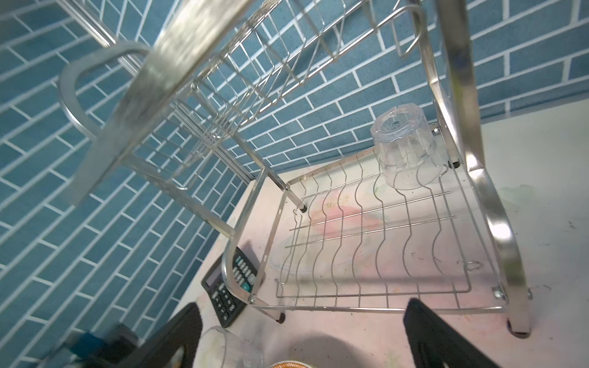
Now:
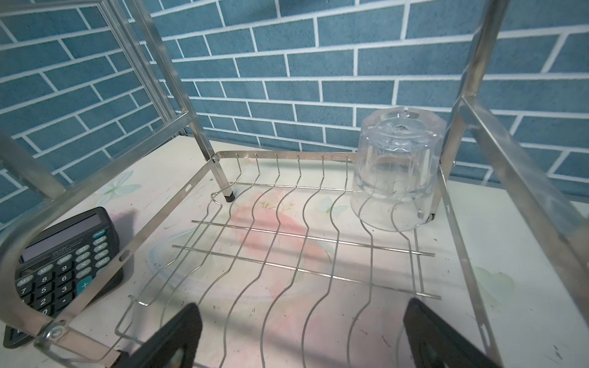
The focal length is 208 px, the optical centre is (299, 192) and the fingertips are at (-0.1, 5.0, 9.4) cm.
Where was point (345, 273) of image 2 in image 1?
[393, 225]
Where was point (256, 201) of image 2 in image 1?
[322, 204]
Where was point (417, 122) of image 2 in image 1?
[404, 115]
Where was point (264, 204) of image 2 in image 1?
[328, 204]
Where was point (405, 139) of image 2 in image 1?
[399, 131]
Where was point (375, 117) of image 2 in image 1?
[378, 122]
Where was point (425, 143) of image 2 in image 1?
[412, 127]
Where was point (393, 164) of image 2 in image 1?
[401, 143]
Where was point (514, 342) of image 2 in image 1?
[534, 229]
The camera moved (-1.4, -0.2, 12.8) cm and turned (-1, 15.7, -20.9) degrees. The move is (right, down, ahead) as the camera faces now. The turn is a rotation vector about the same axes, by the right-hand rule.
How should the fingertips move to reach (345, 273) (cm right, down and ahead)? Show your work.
In image 1: (393, 225)
Lens distortion: small, but non-square pixels can throw off triangulation
Estimated depth ≈ 24.1 cm
Right of the camera ≈ 5.3 cm
Down from the camera ≈ 8.7 cm
Offset = (right, down, depth) − fingertips = (5.3, 8.7, 24.1) − (-0.1, 5.0, 9.4) = (5.4, 3.7, 14.7) cm
Between the fingers? no
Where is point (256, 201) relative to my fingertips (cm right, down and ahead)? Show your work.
In image 1: (322, 204)
Lens distortion: small
Without the rotation = (322, 204) rotated by (1, -15.7, 20.9) degrees = (261, 198)
Disparity in x = 261 − 256 = 5 px, too small to triangulate
Estimated depth ≈ 35.1 cm
Right of the camera = (x − centre x) × depth ÷ focal length = (256 − 299) × 35.1 ÷ 208 = -7.3 cm
Down from the camera = (y − centre y) × depth ÷ focal length = (201 − 192) × 35.1 ÷ 208 = 1.5 cm
Offset = (right, down, depth) − fingertips = (-7.3, 1.5, 35.1) − (-0.1, 5.0, 9.4) = (-7.2, -3.5, 25.7) cm
Between the fingers? no
